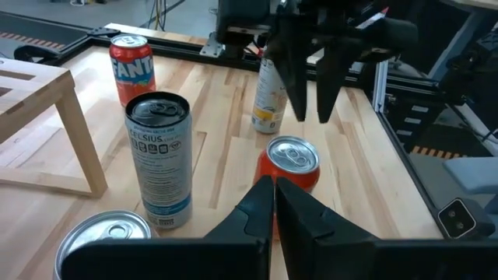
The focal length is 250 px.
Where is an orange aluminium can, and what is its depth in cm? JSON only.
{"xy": [289, 159], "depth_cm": 24.6}
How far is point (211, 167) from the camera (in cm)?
38.5
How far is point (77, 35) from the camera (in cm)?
259.3
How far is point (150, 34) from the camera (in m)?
0.732
